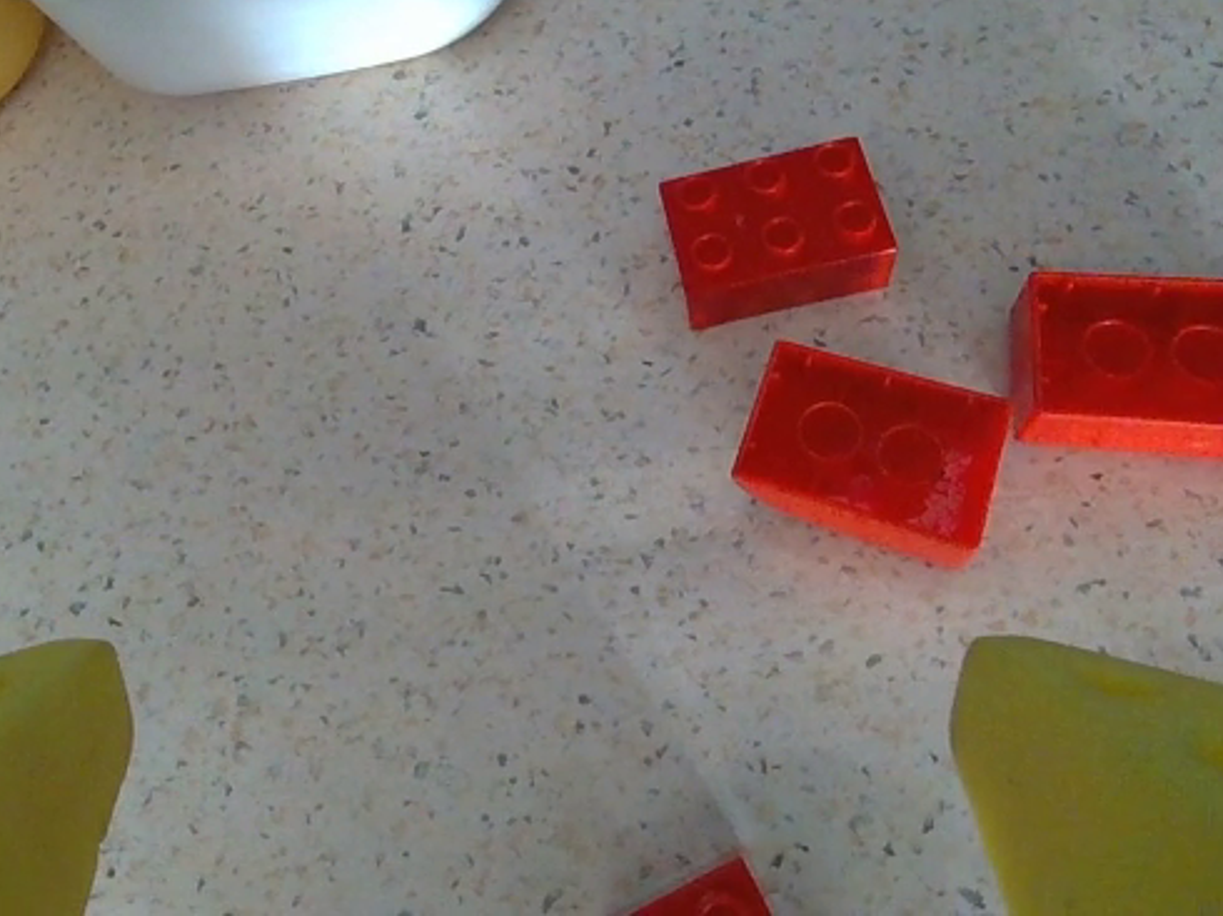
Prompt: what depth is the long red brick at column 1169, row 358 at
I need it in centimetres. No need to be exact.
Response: about 19 centimetres

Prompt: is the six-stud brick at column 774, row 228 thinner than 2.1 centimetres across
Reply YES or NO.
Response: NO

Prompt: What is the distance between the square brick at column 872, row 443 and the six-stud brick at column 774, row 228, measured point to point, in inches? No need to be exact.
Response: about 2 inches

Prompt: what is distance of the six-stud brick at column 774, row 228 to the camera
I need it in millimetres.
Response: about 219 millimetres

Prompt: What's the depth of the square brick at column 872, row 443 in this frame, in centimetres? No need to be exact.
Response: about 19 centimetres

